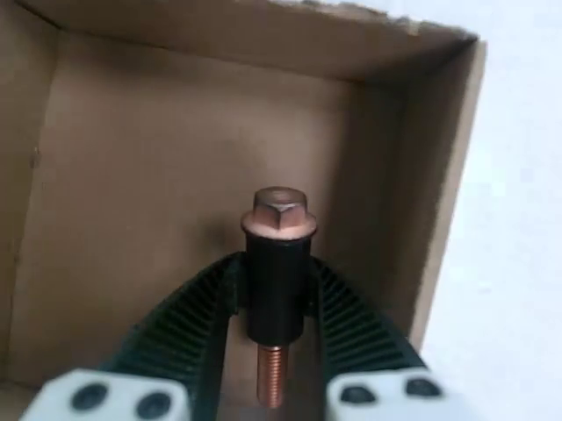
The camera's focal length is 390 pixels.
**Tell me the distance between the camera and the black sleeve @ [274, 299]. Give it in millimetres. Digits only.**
122

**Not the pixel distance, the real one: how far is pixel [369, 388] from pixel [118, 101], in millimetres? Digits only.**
141

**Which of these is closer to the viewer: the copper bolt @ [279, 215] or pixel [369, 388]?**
pixel [369, 388]

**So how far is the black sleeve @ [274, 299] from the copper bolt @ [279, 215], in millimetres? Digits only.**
28

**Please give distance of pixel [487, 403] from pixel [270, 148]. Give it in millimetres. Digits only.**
130

